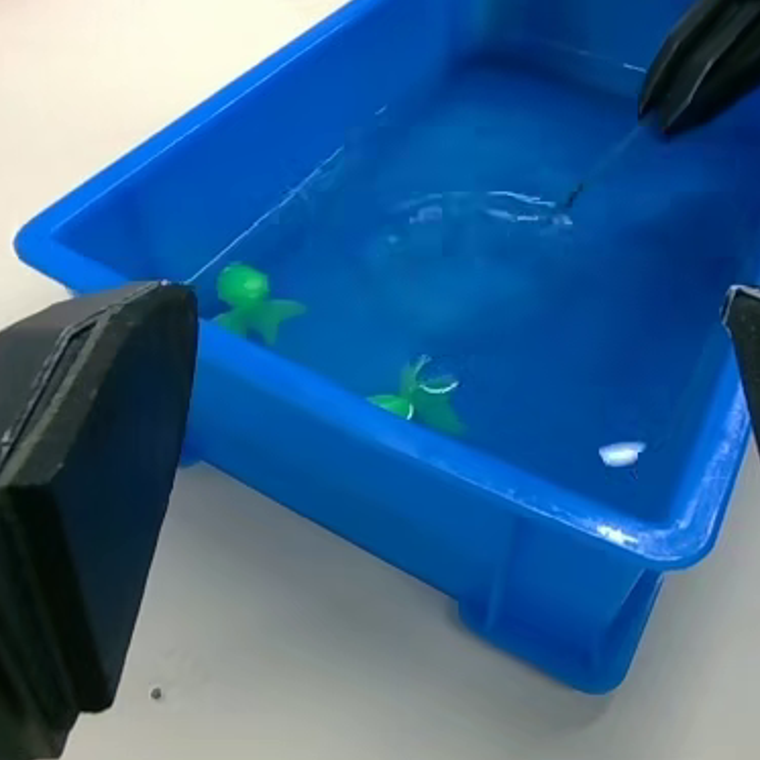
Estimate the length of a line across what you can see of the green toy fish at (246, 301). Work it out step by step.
Real size ≈ 2.7 cm
Edge pixels: (216, 286), (287, 321)
Size in pixels = √((287 − 216)² + (321 − 286)²) = 79 px
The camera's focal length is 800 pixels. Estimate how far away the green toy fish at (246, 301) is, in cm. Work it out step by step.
Distance from the camera = focal length × real size / size in pixels = 800 × 2.7 / 79 = 27.3 cm
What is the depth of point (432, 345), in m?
0.264
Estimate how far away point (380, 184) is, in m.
0.329
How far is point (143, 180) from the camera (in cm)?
24.3
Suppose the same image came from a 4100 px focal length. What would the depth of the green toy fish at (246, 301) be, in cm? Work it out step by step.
Distance from the camera = focal length × real size / size in pixels = 4100 × 2.7 / 79 = 140.1 cm
